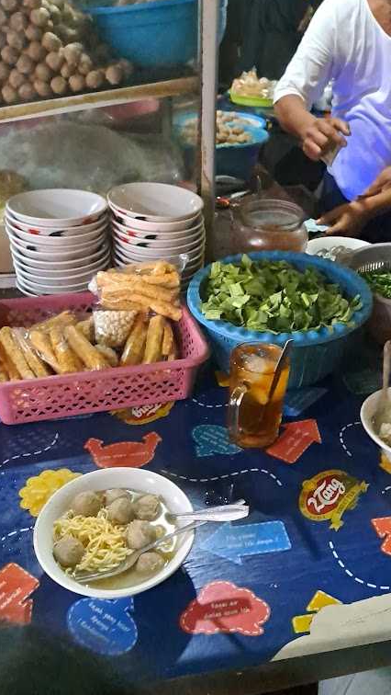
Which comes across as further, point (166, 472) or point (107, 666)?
point (166, 472)

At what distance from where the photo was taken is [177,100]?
1439 millimetres

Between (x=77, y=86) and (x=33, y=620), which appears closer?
(x=33, y=620)

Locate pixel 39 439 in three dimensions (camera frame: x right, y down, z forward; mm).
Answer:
(-297, 175, 1111)

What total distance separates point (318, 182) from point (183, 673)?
2795 millimetres

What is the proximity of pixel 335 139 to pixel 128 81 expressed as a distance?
1.08 m

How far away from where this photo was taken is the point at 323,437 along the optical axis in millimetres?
1143

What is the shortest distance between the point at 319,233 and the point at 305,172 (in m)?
1.34

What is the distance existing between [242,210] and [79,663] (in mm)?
1216

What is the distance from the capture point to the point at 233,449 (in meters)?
1.10

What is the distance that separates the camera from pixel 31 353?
1.17 meters

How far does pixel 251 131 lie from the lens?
2.87 metres

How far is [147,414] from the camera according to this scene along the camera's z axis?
1181 mm

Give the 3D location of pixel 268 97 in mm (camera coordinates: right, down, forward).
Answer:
(433, -1478, 3406)

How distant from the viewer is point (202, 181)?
1528mm

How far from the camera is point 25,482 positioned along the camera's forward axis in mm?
1020

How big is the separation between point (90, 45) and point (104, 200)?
0.35 meters

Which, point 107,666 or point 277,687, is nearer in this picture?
point 107,666

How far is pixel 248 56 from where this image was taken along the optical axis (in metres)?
3.76

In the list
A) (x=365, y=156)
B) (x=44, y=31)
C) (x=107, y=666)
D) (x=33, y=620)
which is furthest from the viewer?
(x=365, y=156)

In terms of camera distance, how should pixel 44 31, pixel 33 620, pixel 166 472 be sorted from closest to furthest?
pixel 33 620, pixel 166 472, pixel 44 31

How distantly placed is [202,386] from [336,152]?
1.62 meters

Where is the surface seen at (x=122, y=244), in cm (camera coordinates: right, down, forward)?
(-18, -25, 143)
